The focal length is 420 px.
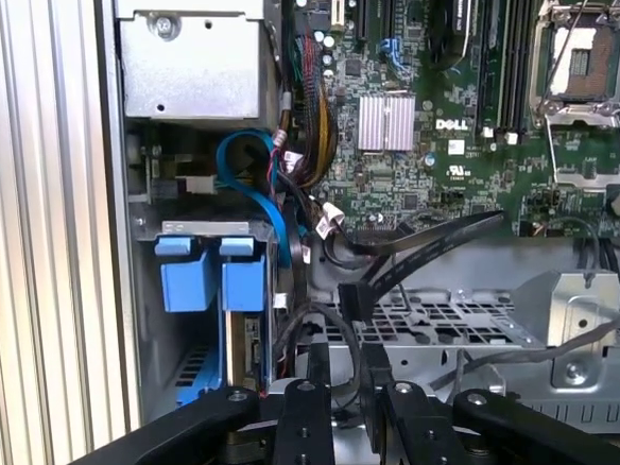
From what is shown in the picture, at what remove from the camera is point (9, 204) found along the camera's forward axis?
1.185 ft

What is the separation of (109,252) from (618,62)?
0.46 metres

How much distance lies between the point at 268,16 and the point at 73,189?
0.837 feet

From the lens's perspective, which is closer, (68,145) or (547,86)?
(547,86)

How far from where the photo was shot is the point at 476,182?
346 mm

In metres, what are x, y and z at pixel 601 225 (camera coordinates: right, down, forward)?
(0.250, -0.006, 0.355)

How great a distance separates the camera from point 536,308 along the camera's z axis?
11.83 inches

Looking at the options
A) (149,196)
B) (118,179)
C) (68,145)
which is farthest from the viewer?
(68,145)

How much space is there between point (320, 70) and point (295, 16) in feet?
0.13

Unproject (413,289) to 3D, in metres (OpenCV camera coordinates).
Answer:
(0.093, 0.051, 0.376)

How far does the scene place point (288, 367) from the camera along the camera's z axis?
28.5 cm

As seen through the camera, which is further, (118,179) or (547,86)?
(547,86)

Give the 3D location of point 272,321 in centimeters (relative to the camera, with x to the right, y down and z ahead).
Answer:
(-2.1, 5.0, 23.8)

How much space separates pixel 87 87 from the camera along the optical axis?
349mm

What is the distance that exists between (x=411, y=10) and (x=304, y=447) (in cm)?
32.7

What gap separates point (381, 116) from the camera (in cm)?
32.8

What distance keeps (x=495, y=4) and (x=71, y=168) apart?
36.5 centimetres

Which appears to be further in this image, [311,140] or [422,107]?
[422,107]

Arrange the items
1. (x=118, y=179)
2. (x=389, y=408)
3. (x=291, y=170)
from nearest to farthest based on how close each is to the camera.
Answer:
(x=389, y=408) < (x=118, y=179) < (x=291, y=170)

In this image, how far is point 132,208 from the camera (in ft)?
0.68

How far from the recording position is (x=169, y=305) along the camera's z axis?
0.22 m

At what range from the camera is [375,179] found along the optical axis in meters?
0.34
